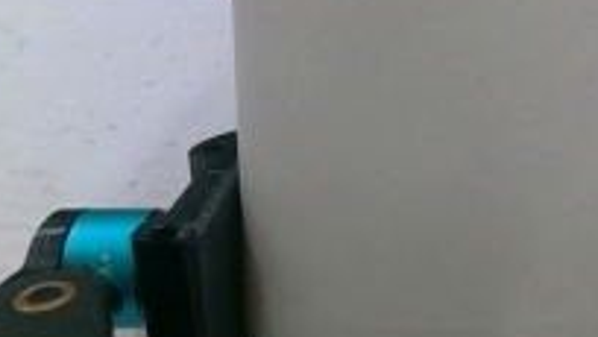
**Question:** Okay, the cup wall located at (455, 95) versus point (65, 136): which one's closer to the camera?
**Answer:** The cup wall located at (455, 95)

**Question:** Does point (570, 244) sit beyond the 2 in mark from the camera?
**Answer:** Yes

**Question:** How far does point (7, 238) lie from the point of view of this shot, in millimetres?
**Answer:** 271 mm

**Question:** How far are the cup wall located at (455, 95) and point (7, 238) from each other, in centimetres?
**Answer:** 24.9 cm

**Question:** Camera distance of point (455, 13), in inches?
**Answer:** 2.4 in

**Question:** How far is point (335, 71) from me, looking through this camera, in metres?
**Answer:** 0.066 m

